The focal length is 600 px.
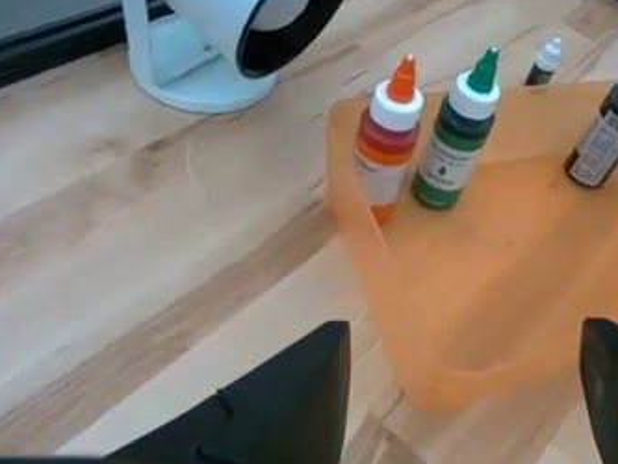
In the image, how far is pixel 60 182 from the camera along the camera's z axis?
39.0 cm

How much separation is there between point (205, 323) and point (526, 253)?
215 mm

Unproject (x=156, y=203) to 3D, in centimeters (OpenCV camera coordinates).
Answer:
(-9.0, -1.7, 38.8)

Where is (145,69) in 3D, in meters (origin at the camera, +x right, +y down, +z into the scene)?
(-0.105, -0.107, 0.424)

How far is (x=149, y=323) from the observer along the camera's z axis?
1.113ft

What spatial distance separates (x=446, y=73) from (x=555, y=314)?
9.35 inches

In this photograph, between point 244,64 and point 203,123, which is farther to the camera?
point 203,123

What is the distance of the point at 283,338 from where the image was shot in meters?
0.341

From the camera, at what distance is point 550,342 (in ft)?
1.169

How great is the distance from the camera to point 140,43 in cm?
40.6

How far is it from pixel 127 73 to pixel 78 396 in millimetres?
239

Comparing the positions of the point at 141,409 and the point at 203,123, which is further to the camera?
the point at 203,123

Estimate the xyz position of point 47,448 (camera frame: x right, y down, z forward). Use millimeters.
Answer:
(-118, 100, 297)

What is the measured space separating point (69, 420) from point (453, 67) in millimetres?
392

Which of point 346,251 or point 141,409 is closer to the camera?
point 141,409

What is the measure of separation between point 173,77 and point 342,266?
18.1 cm

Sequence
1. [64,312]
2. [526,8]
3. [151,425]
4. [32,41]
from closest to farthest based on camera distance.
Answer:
[151,425], [64,312], [32,41], [526,8]

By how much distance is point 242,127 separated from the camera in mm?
436

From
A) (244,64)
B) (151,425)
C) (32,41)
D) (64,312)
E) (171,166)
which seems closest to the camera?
(151,425)

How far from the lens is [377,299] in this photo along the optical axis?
0.333 meters

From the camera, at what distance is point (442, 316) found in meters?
0.360

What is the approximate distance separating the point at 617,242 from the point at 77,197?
1.192ft

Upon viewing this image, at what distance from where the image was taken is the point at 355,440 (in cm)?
30.9
